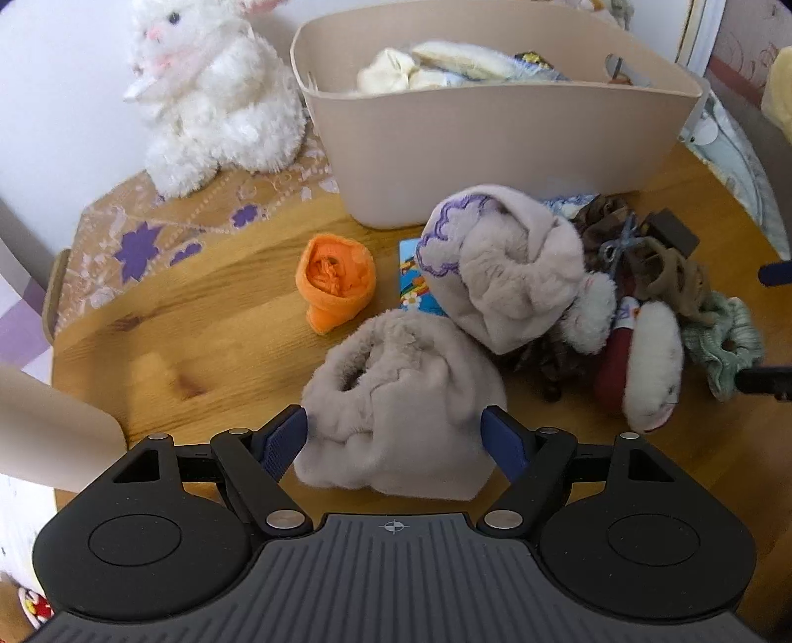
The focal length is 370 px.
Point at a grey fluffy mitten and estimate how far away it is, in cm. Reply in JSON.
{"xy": [401, 395], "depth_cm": 13.6}
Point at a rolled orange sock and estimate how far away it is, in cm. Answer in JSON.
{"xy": [337, 285], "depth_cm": 22.4}
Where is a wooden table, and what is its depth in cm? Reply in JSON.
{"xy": [208, 336], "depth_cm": 23.5}
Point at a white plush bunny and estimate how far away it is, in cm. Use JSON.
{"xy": [213, 93], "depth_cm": 22.7}
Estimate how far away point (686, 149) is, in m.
0.302
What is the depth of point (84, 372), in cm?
23.2
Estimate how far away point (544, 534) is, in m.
0.054
